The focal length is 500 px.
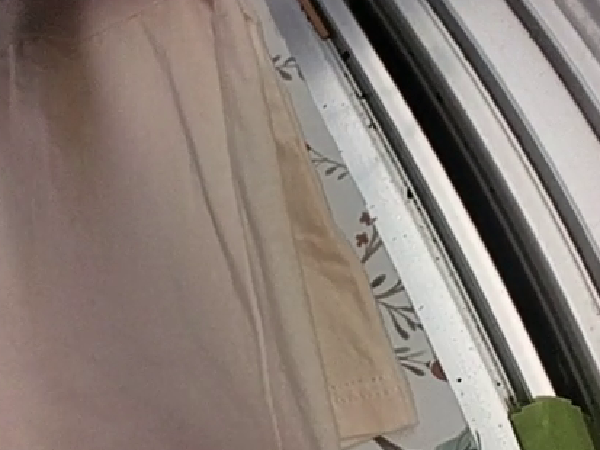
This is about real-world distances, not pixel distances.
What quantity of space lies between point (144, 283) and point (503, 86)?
0.461 feet

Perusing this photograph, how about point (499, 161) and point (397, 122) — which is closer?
point (499, 161)

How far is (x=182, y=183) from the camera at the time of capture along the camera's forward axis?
0.542ft

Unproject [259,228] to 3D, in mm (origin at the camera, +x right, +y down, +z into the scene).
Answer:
(-12, 1, 152)

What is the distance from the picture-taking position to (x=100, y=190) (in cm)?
17.2

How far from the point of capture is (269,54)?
0.567 feet

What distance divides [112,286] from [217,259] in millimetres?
41

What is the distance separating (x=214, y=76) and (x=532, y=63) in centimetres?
11.4

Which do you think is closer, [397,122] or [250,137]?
[250,137]

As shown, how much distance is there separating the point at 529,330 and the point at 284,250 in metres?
0.090

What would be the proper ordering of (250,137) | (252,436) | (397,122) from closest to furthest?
1. (252,436)
2. (250,137)
3. (397,122)

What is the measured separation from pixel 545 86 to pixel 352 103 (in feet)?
0.232

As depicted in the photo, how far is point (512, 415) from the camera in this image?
152mm

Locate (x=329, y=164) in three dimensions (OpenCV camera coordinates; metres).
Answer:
(0.009, -0.020, 0.163)

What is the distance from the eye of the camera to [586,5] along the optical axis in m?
0.158

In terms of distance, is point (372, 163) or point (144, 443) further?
point (372, 163)

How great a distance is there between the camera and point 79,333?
0.162m

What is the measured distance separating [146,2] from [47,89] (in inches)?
2.13

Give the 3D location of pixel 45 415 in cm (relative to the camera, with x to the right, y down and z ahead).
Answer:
(-9.4, 6.8, 15.6)

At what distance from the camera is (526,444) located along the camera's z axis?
0.145 metres

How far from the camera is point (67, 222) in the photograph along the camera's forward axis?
17.2 cm

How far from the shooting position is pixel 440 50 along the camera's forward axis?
166 mm

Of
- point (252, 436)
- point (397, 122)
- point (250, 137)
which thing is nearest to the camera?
point (252, 436)
